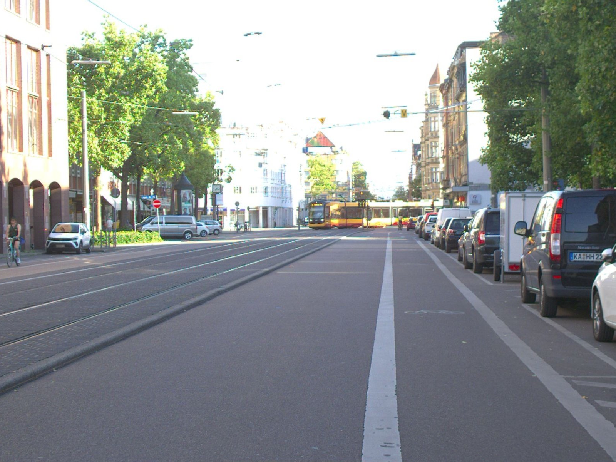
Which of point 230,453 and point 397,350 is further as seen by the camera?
point 397,350

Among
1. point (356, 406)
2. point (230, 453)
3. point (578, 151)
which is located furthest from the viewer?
point (578, 151)

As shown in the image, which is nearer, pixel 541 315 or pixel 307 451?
pixel 307 451

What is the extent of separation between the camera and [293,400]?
10.8 m

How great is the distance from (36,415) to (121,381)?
2013 mm

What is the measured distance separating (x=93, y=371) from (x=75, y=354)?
87cm

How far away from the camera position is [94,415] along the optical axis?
1004cm

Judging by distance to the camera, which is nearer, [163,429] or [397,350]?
[163,429]

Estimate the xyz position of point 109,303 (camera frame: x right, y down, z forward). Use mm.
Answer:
(-3215, 1165, 21310)

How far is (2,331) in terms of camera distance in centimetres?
1669

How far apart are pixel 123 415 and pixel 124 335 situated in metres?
5.58

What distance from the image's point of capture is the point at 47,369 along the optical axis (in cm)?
1219

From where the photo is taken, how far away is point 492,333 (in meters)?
16.5

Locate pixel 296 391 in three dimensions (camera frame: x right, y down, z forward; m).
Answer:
(-0.10, 1.36, 11.25)

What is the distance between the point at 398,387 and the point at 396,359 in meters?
2.01

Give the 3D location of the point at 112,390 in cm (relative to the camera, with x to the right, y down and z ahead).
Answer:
(-167, 136, 1124)

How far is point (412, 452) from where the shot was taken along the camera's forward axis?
27.6 ft

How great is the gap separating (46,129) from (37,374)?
57.7m

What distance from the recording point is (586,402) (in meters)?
10.6

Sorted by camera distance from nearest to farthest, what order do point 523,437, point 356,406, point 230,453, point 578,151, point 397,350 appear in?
point 230,453, point 523,437, point 356,406, point 397,350, point 578,151

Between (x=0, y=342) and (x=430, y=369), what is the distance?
528cm

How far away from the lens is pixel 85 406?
1040cm

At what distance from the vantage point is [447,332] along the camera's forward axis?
654 inches
